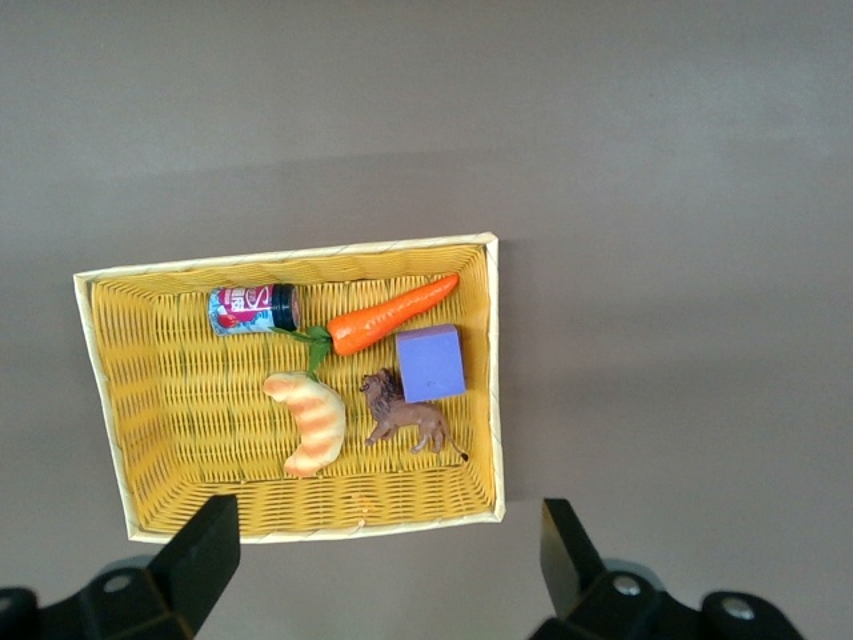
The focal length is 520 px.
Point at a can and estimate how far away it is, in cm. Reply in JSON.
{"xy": [237, 310], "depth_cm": 49.1}
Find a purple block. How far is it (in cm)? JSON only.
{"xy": [428, 352], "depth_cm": 49.4}
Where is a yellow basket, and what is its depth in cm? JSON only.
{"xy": [196, 432], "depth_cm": 56.3}
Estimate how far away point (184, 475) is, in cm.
57.0
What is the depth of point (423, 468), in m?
0.574
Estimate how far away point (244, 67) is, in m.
0.498
